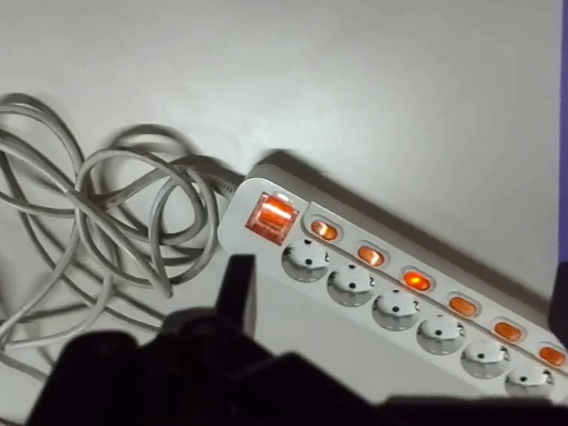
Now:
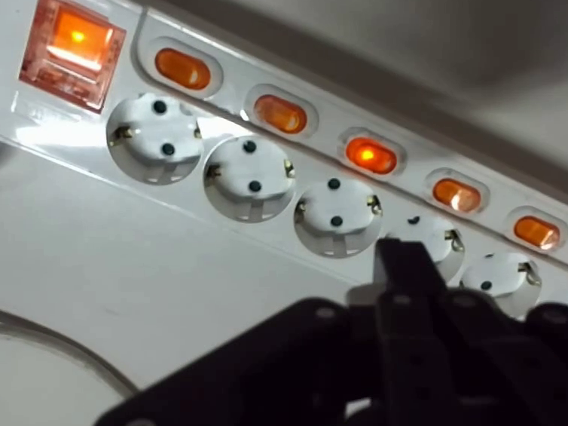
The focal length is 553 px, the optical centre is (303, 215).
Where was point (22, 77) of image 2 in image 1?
[246, 225]
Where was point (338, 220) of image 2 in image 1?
[396, 308]
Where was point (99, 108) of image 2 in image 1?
[280, 243]
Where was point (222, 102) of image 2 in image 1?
[341, 246]
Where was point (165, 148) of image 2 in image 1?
[307, 261]
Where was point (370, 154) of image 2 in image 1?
[416, 279]
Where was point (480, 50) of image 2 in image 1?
[486, 225]
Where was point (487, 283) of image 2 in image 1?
[481, 354]
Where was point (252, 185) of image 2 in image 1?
[351, 284]
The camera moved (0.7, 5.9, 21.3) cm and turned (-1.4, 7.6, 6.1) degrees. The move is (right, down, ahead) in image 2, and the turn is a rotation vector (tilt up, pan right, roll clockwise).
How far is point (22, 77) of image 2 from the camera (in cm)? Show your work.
In image 1: (246, 225)
Lens distortion: small
Corrected for the turn = (246, 225) rotated by (1.4, -7.6, -6.1) degrees = (171, 222)
Parallax in x = 171 - 22 = 149 px
Pixels from centre = 171 - 303 = -132 px
Depth = (focal length * move right - pixels from centre * move ahead) / parallax = (553 * 0.7 - (-132) * 21.3) / 149 = (387.1 - (-2811.6)) / 149 = 3198.7 / 149 = 21.5 cm
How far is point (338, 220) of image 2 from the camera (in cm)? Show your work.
In image 1: (396, 308)
Lens distortion: small
Corrected for the turn = (396, 308) rotated by (1.4, -7.6, -6.1) degrees = (330, 287)
Parallax in y = 287 - 220 = 67 px
Pixels from centre = 287 - 215 = 72 px
Depth = (focal length * move down - pixels from centre * move ahead) / parallax = (553 * 5.9 - 72 * 21.3) / 67 = (3262.7 - 1533.6) / 67 = 1729.1 / 67 = 25.8 cm
